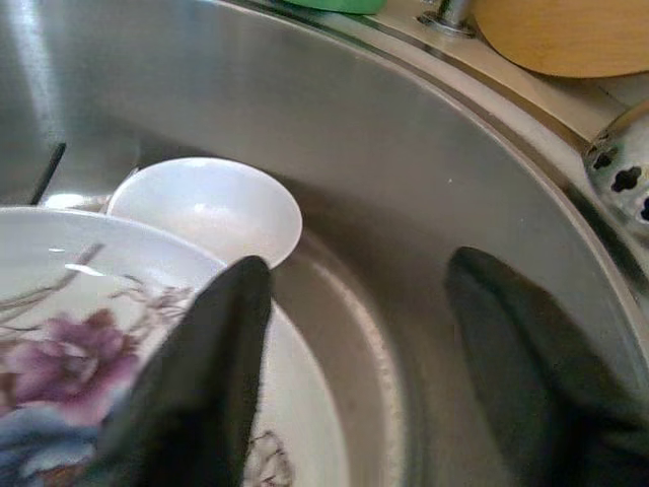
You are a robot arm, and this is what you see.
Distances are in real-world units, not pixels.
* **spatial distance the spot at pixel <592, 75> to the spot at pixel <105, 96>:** 30.9 cm.
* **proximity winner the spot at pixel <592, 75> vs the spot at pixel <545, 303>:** The spot at pixel <545, 303>.
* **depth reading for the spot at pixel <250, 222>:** 28.2 cm.
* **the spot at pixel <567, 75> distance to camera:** 25.3 cm.
